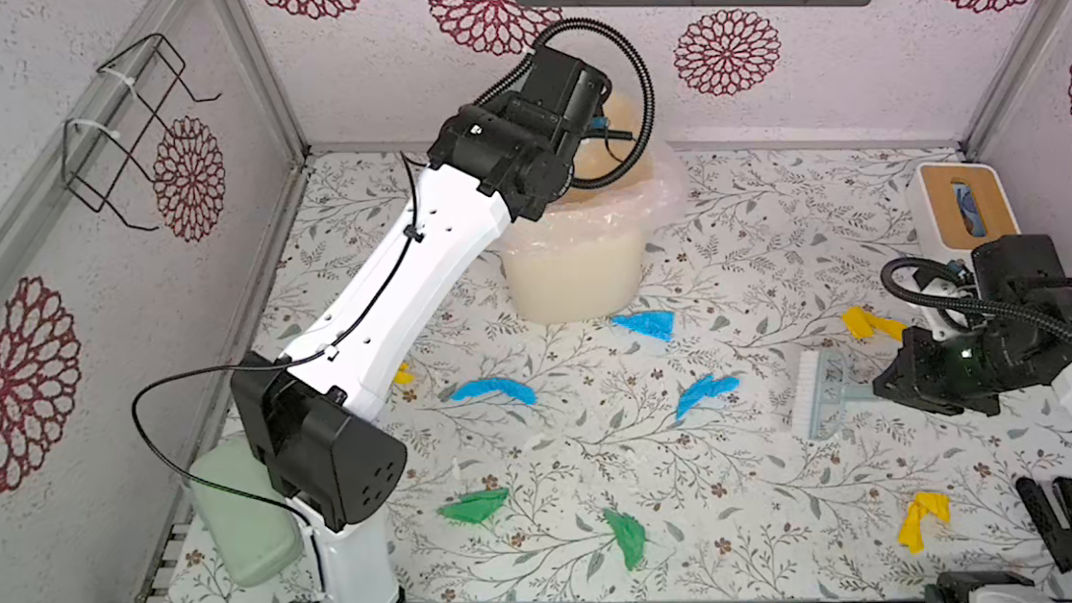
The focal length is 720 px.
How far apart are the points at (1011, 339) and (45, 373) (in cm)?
90.0
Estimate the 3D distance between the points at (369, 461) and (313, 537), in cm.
12.3
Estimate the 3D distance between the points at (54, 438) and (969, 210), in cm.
120.5
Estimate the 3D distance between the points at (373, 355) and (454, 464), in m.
0.477
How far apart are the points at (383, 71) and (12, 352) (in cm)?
63.3
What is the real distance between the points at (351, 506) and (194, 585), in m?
0.481
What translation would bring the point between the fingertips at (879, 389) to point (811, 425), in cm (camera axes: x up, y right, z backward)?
-6.1, -4.9, -7.6
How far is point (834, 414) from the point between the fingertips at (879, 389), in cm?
19.5
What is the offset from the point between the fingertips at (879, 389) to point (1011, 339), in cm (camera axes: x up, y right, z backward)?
8.8, 2.5, 20.3
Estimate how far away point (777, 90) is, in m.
1.205
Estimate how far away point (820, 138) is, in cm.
128.7
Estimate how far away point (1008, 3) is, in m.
1.076
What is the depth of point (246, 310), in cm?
108.3
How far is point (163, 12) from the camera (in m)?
0.871
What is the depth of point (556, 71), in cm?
58.7
